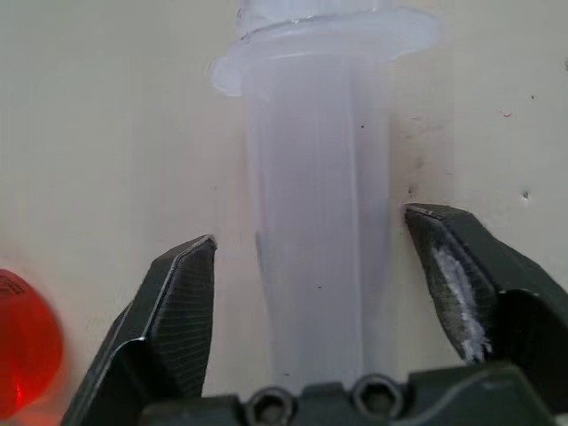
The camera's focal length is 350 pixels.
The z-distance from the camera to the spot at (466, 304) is 7 cm.
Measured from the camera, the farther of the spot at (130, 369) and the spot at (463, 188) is the spot at (463, 188).
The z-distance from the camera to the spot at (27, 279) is 15 cm.
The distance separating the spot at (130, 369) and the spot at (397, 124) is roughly 9 cm.
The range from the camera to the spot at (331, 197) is 8 cm.
